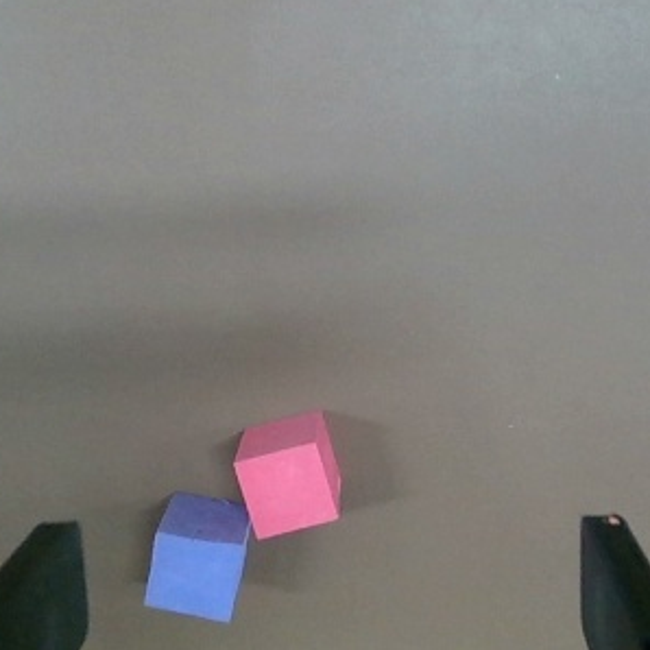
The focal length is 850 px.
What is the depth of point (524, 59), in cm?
58.9
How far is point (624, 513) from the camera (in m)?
0.641
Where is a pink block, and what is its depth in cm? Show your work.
Location: (286, 463)
Endpoints: (274, 421), (301, 529)
Size in the image = sqrt((301 - 274)**2 + (529 - 421)**2) = 111 px
True size ~ 7.8 cm
Distance from the camera = focal length * true size / size in the image = 850 * 7.8 / 111 = 59.7 cm
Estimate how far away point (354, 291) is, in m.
0.616
